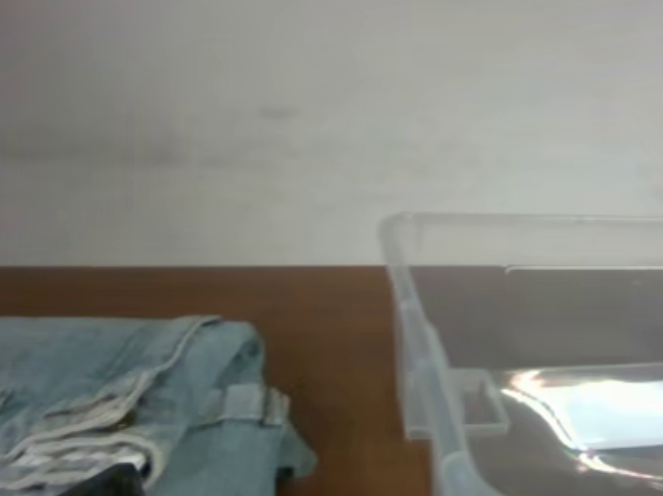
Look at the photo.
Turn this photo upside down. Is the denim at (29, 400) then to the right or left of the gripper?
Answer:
right
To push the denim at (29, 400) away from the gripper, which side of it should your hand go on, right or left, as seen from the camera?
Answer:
right
